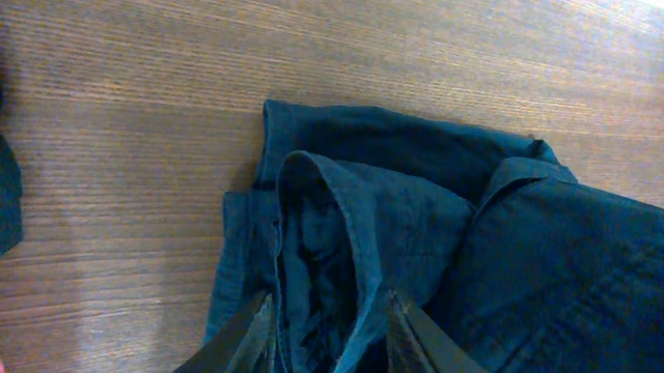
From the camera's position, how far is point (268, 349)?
8.7cm

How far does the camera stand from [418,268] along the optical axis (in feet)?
0.633

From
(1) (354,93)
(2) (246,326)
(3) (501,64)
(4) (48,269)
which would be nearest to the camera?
(2) (246,326)

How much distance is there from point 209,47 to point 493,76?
214 mm

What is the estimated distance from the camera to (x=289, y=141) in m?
0.193

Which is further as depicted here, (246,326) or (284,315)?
(284,315)

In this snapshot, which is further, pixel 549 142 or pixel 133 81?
pixel 549 142

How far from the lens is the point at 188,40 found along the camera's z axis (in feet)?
0.587

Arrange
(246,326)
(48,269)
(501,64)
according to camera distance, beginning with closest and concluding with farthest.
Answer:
(246,326), (48,269), (501,64)

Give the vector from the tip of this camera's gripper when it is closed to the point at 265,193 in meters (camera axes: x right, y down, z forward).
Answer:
(-0.035, -0.030, 0.085)

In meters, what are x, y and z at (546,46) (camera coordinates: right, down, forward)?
(0.189, -0.125, 0.295)

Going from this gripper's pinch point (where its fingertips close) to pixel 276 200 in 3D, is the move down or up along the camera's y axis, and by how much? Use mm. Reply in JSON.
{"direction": "up", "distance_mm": 27}

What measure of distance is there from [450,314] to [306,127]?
13.4 cm

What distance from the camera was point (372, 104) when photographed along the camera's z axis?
0.729 feet

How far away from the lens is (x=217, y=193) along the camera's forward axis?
7.20 inches

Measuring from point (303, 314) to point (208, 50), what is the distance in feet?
0.490

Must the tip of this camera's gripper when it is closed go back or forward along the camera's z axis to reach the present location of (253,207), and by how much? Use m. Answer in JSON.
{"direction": "forward", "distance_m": 0.084}

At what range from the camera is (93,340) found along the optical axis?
0.522ft

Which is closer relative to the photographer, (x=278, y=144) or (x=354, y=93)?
(x=278, y=144)

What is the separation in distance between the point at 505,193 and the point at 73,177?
0.232 m

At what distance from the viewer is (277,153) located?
0.621 feet

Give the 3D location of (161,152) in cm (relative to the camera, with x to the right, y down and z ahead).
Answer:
(-8.8, -1.8, 17.3)

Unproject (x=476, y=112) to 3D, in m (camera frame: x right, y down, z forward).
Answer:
(0.112, -0.058, 0.260)

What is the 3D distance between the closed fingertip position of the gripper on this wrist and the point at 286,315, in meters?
0.080

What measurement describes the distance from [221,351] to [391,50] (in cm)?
21.7

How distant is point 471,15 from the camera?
10.28 inches

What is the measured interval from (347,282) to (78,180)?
0.139 meters
